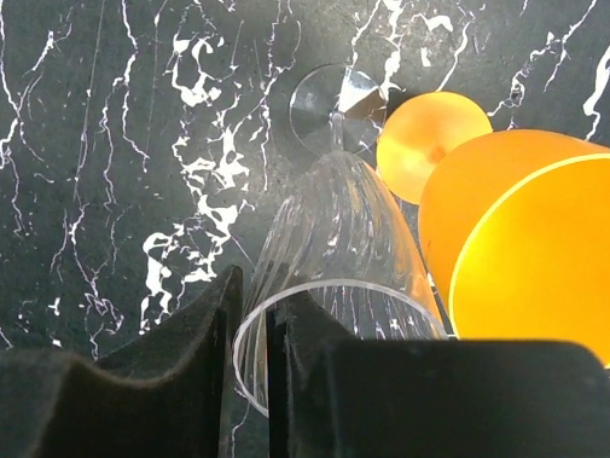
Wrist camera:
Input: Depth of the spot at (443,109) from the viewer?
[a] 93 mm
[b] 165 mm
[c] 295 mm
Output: c
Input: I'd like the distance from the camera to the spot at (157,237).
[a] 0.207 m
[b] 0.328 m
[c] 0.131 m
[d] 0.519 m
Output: b
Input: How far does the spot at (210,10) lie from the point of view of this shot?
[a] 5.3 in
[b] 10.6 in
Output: b
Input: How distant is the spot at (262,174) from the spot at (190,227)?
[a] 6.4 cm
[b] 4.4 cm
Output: a
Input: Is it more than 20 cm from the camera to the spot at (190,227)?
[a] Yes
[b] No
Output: a
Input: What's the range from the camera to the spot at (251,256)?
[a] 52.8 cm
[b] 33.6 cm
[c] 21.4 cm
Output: b
